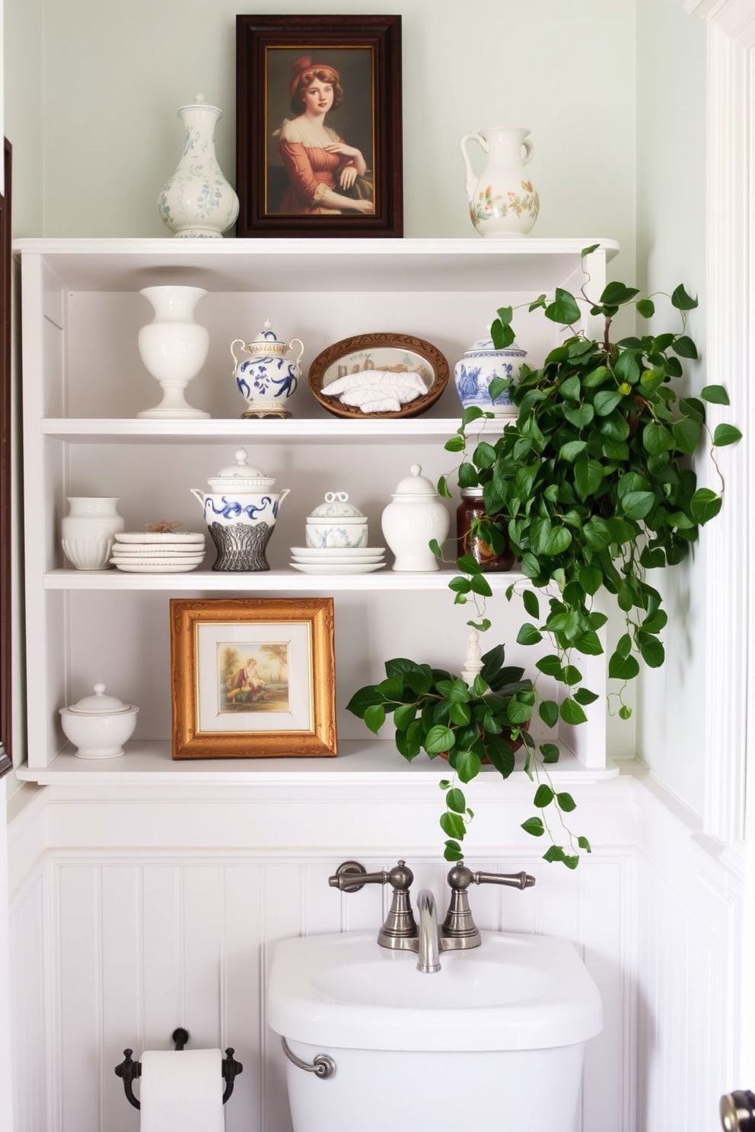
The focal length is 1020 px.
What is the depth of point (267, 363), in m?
1.78
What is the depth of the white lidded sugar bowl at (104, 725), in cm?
179.7
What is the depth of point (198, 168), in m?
1.75
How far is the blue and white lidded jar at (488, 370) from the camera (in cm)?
171.5
